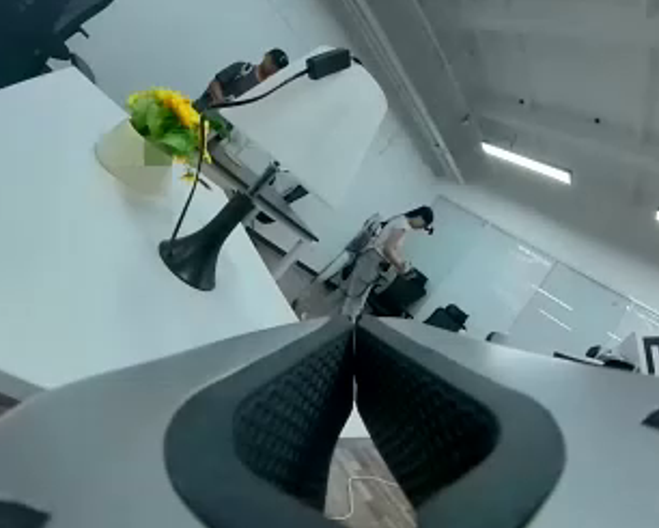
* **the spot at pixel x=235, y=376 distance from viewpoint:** 8 centimetres.
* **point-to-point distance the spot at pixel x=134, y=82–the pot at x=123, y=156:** 292 centimetres.
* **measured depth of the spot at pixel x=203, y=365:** 8 centimetres.
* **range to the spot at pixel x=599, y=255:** 361 centimetres.
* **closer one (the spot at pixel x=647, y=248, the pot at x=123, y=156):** The pot at x=123, y=156.
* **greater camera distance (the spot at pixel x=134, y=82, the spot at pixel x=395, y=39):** The spot at pixel x=395, y=39.
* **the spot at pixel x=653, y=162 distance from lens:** 248 centimetres.
